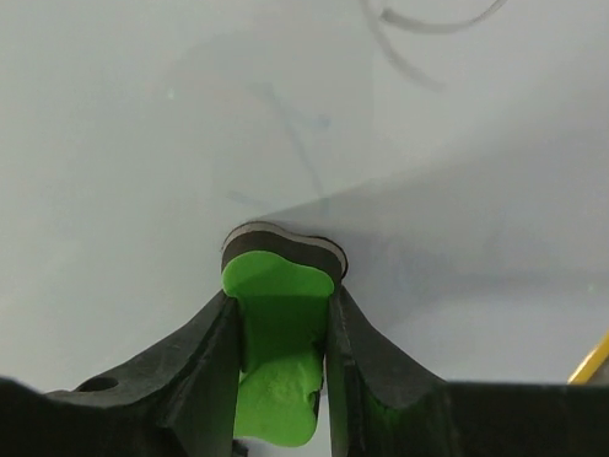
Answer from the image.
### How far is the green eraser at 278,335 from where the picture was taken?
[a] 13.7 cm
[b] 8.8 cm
[a]

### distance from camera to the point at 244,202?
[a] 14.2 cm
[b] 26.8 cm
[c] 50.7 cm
[a]

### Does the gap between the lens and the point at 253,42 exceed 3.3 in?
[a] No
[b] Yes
[b]

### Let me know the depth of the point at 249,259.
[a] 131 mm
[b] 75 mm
[a]

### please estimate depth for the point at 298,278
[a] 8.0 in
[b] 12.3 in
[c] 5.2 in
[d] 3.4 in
[c]

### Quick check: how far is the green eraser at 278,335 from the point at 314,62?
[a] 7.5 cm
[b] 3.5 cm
[a]

